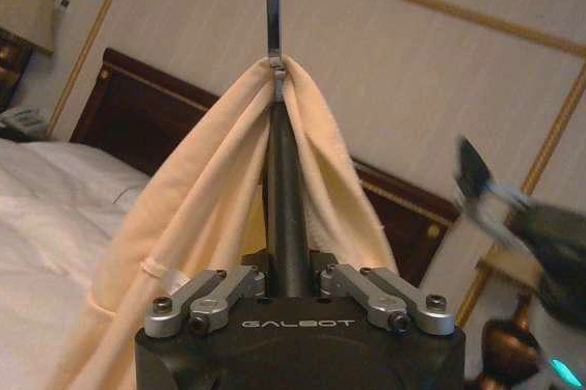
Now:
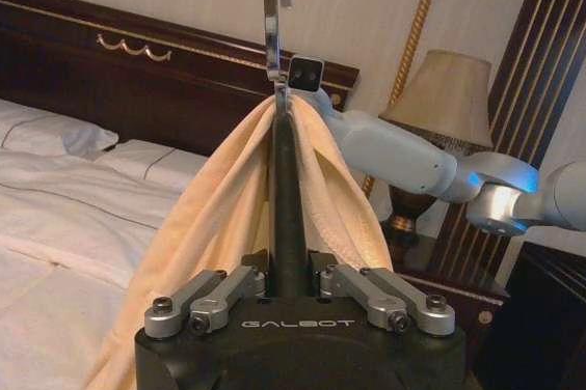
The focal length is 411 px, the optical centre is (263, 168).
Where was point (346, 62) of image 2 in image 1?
[450, 197]
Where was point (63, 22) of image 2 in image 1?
[194, 108]
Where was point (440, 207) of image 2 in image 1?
[539, 386]
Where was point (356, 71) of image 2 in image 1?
[461, 207]
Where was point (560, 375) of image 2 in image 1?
out of view
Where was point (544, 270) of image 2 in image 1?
out of view
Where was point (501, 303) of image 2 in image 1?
out of view
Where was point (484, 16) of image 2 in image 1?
out of view
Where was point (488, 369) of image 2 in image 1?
out of view
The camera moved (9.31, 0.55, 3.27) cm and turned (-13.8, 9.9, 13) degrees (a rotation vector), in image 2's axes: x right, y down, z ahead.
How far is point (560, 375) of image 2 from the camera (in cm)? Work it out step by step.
Same point in image 1: out of view, so can't triangulate
Estimated depth: about 144.9 cm
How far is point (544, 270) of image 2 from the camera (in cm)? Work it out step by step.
Same point in image 1: out of view, so can't triangulate
Estimated depth: about 165.5 cm
